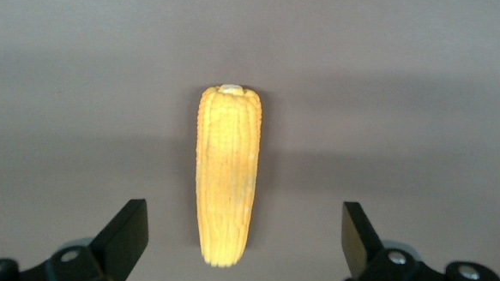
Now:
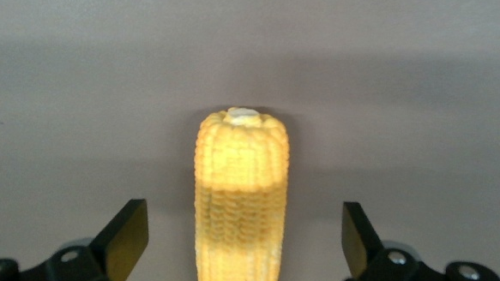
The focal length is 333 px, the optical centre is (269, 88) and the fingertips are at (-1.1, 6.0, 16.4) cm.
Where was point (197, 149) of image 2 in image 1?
[200, 109]
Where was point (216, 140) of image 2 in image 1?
[213, 102]
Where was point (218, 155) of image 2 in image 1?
[214, 112]
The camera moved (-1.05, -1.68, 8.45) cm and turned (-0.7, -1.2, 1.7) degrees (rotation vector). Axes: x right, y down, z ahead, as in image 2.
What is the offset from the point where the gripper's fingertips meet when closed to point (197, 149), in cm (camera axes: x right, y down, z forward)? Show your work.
In image 1: (200, 109)
Lens distortion: small
Corrected for the turn = (200, 109) rotated by (0.7, 1.2, -1.7) degrees = (208, 107)
Disparity in y = 107 - 149 = -42 px
Pixels from centre = 107 - 88 = 19 px
Depth = (focal length × move down - pixels from centre × move ahead) / disparity = (333 × (-1.68) - 19 × 8.45) / (-42) = (-559.44 - 160.55) / (-42) = -719.99 / (-42) = 17.1 cm
Right of the camera = (x - centre x) × depth / focal length = (197 - 269) × 17.1 / 333 = -3.7 cm
Down from the camera = (y - centre y) × depth / focal length = (149 - 88) × 17.1 / 333 = 3.1 cm
Offset = (right, down, depth) - fingertips = (-3.7, 3.1, 17.1) - (-1.1, 6.0, 16.4) = (-2.6, -2.9, 0.7) cm
If I closed now, would that point be between the fingertips? no
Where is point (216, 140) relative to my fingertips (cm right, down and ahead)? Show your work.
In image 1: (213, 102)
Lens distortion: small
Corrected for the turn = (213, 102) rotated by (0.7, 1.2, -1.7) degrees = (221, 99)
Disparity in y = 99 - 140 = -41 px
Pixels from centre = 99 - 88 = 11 px
Depth = (focal length × move down - pixels from centre × move ahead) / disparity = (333 × (-1.68) - 11 × 8.45) / (-41) = (-559.44 - 92.95) / (-41) = -652.39 / (-41) = 15.9 cm
Right of the camera = (x - centre x) × depth / focal length = (216 - 269) × 15.9 / 333 = -2.5 cm
Down from the camera = (y - centre y) × depth / focal length = (140 - 88) × 15.9 / 333 = 2.5 cm
Offset = (right, down, depth) - fingertips = (-2.5, 2.5, 15.9) - (-1.1, 6.0, 16.4) = (-1.4, -3.5, -0.5) cm
If I closed now, would that point be between the fingertips? no
